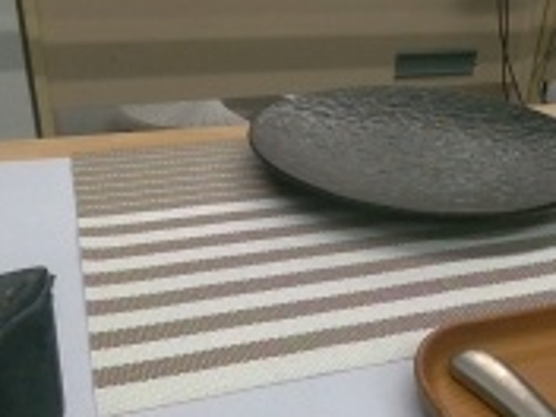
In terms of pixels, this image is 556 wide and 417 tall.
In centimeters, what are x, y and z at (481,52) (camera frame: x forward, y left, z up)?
(165.0, -48.9, 37.2)

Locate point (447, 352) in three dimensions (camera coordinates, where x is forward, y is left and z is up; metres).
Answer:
(0.249, -0.063, -0.053)

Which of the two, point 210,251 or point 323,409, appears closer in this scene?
point 323,409

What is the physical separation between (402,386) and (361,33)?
1398mm

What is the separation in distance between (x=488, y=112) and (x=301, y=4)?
1.090m

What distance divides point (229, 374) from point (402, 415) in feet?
0.208

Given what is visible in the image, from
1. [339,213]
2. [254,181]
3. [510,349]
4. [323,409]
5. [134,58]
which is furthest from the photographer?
[134,58]

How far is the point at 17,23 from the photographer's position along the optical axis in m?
1.323

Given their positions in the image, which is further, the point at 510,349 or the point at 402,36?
the point at 402,36

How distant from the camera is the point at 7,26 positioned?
132.2 centimetres

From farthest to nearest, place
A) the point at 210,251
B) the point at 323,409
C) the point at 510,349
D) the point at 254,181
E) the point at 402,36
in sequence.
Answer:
1. the point at 402,36
2. the point at 254,181
3. the point at 210,251
4. the point at 510,349
5. the point at 323,409

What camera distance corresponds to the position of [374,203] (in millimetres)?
330

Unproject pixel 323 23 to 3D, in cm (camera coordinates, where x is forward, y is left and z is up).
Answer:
(152.4, -10.2, 40.1)

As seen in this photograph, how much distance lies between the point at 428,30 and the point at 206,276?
1.405 m

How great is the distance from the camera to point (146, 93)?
1484 millimetres

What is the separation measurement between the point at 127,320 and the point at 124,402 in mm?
49

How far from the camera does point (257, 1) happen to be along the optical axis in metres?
1.464

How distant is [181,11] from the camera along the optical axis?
1428mm

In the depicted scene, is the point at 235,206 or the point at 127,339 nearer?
the point at 127,339

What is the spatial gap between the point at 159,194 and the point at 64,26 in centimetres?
110.9

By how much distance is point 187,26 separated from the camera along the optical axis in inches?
56.94

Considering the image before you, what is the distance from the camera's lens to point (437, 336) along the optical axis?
0.246m

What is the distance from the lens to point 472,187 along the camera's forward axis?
15.35 inches
